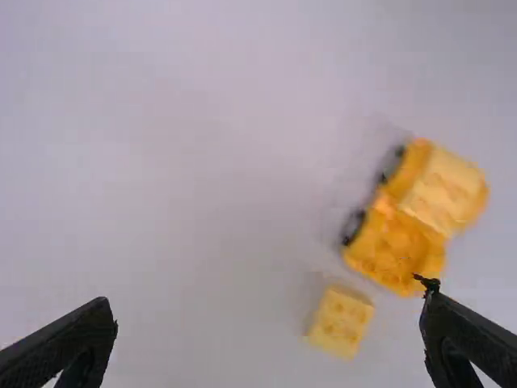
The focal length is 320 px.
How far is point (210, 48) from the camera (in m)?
0.226
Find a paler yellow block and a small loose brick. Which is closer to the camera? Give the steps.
Paler yellow block: pixel (444, 191), depth ≈ 17.7 cm
Small loose brick: pixel (342, 322), depth ≈ 20.7 cm
Comparison: 17.7 < 20.7
Closer: paler yellow block
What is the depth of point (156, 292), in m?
0.240
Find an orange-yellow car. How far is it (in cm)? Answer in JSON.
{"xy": [396, 246], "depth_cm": 19.8}
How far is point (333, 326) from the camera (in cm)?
20.8
